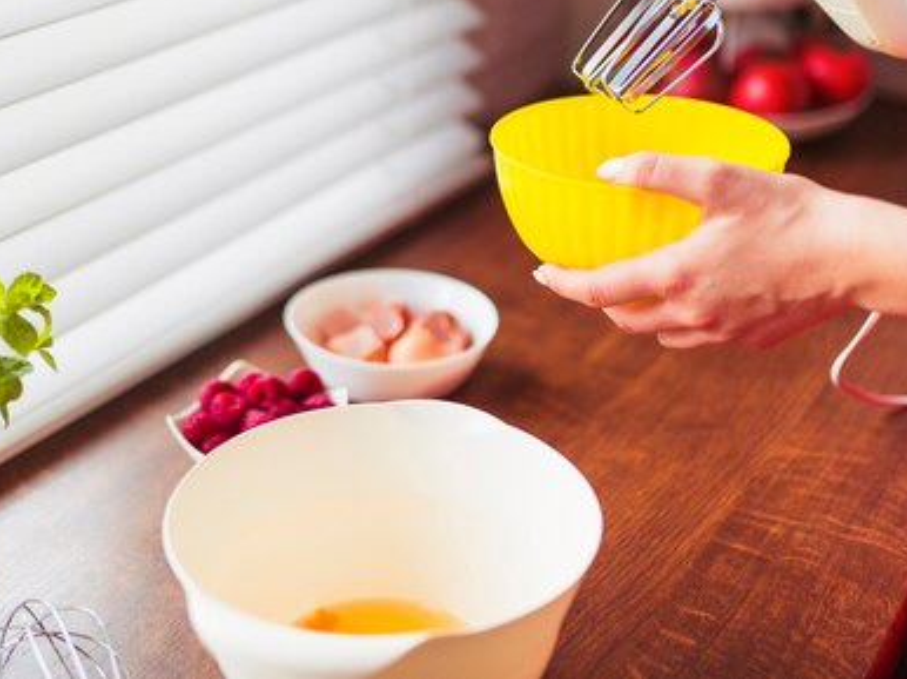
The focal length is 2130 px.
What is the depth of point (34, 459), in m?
1.286
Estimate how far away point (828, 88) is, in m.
1.724
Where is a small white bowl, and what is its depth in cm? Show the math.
Pixel: (412, 297)
Edges: (285, 327), (492, 334)
Size in pixels = √((492 − 285)² + (334 − 327)²) = 207 px
True size ≈ 13.3 cm
Depth = focal length × true size / size in pixels = 2130 × 13.3 / 207 = 136.9 cm
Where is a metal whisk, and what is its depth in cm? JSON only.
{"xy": [661, 27], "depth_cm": 116.4}
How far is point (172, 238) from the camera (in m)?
1.404
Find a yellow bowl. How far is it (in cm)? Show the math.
Pixel: (595, 205)
Edges: (501, 196), (783, 135)
Size in pixels = √((783 − 501)² + (196 − 135)²) = 289 px
True size ≈ 15.5 cm
Depth = focal length × true size / size in pixels = 2130 × 15.5 / 289 = 114.2 cm
